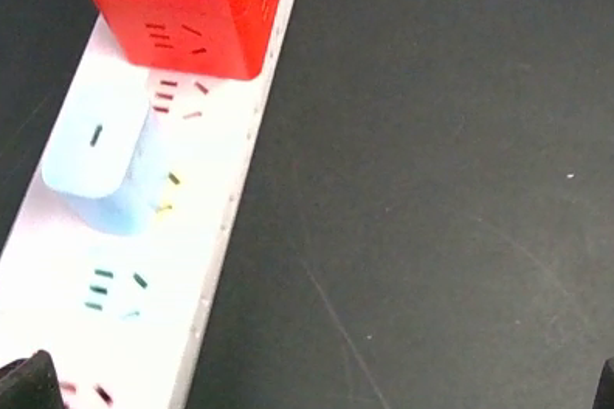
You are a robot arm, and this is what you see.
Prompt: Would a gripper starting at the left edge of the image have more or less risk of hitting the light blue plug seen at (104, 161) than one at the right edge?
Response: more

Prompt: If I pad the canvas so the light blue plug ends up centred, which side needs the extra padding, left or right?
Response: left

